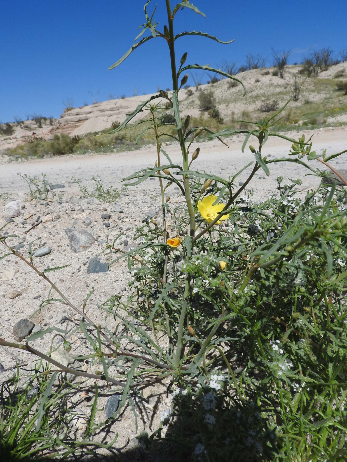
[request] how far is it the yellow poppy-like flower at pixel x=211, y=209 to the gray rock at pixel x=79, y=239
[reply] 33.1 cm
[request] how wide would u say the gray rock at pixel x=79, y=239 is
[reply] 4.7 cm
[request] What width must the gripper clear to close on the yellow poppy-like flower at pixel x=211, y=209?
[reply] 3.8 cm
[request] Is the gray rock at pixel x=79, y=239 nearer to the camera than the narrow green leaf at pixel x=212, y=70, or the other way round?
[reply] the narrow green leaf
